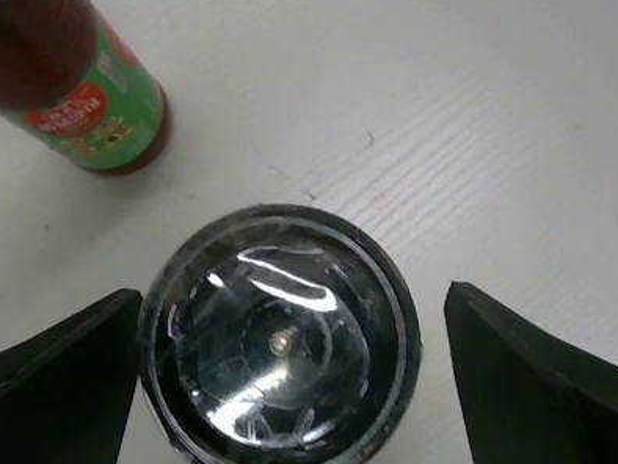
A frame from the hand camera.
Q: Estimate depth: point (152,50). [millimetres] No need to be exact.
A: 301 millimetres
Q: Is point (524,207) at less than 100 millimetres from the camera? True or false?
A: false
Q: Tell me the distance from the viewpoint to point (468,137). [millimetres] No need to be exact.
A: 276 millimetres
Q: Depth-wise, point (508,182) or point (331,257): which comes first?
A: point (331,257)
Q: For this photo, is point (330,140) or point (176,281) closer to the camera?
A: point (176,281)
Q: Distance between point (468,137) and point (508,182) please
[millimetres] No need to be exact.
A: 27 millimetres
